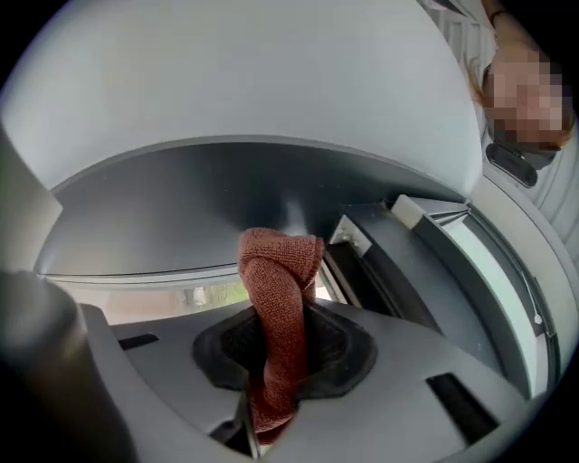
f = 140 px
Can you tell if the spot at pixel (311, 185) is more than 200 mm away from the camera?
no
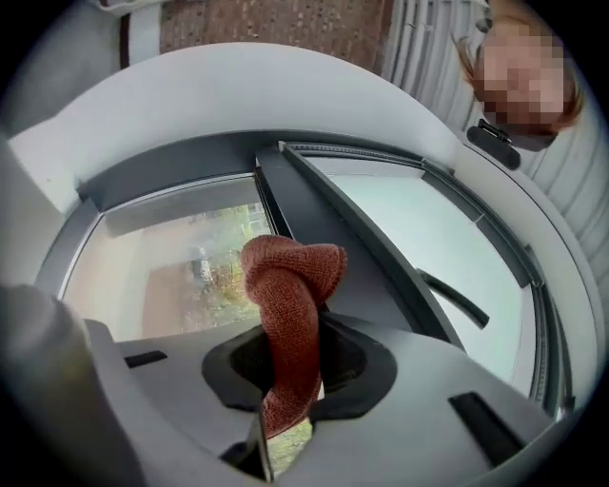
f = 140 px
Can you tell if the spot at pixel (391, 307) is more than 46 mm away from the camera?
yes
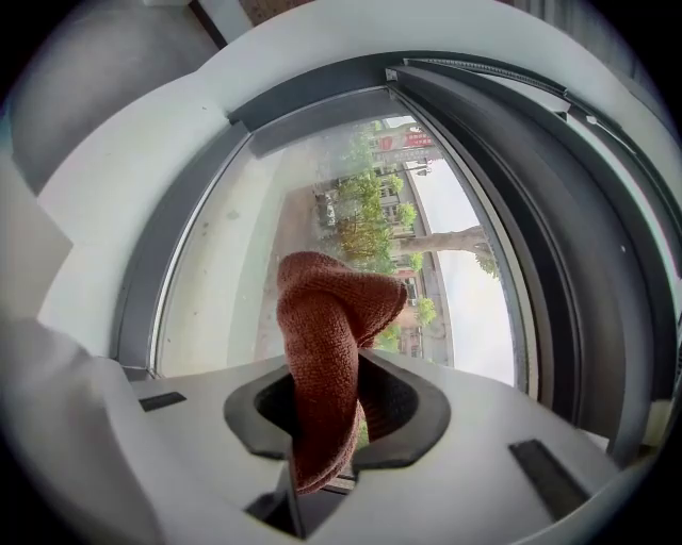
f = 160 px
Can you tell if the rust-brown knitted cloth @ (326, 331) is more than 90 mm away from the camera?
no
